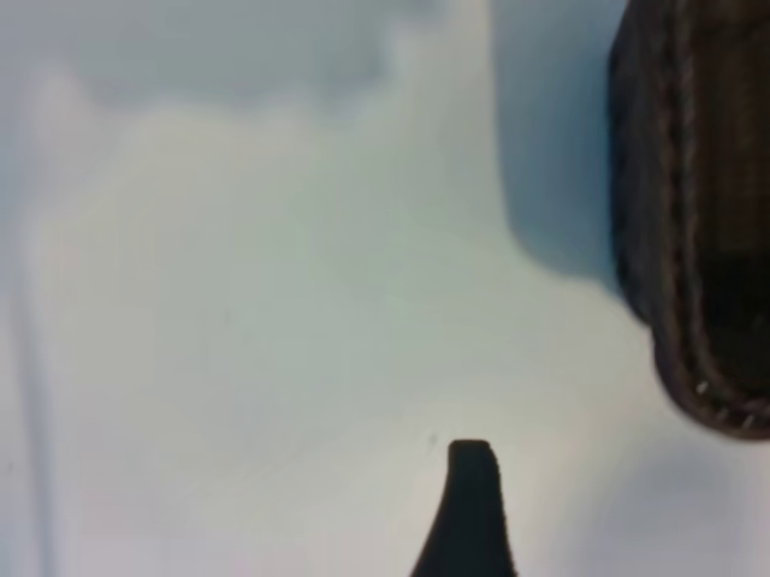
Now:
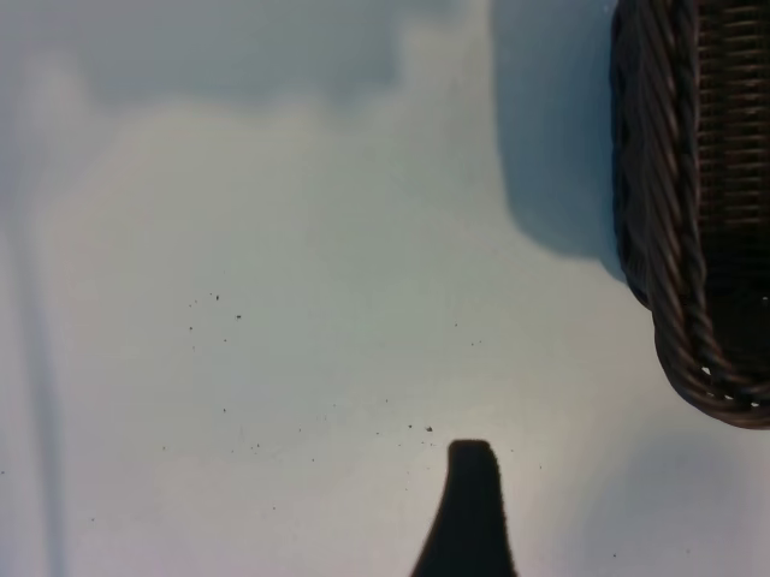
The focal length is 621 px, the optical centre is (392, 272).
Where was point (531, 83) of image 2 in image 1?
[534, 110]
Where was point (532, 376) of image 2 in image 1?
[531, 391]
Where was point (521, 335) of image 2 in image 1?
[521, 351]
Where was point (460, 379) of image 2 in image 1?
[461, 392]
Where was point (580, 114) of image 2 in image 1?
[581, 141]
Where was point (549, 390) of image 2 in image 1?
[547, 404]
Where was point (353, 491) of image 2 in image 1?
[355, 498]
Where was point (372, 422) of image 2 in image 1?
[375, 432]
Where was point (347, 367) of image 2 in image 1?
[352, 377]
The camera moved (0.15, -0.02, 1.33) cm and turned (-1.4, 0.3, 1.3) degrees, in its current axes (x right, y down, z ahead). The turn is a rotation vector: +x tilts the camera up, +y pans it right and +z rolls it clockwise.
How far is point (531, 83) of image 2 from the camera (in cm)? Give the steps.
In image 1: (534, 110)
Lens distortion: small
With the camera's turn undone = (534, 110) rotated by (1.4, -0.3, -1.3) degrees = (528, 91)
Parallax in y = 91 − 83 = 8 px, too small to triangulate
Depth by eye ≈ 30.1 cm
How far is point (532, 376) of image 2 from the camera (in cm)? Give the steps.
In image 1: (531, 391)
Lens distortion: small
With the camera's turn undone = (531, 391) rotated by (1.4, -0.3, -1.3) degrees = (529, 372)
Parallax in y = 372 − 376 = -4 px, too small to triangulate
Depth by eye ≈ 31.9 cm
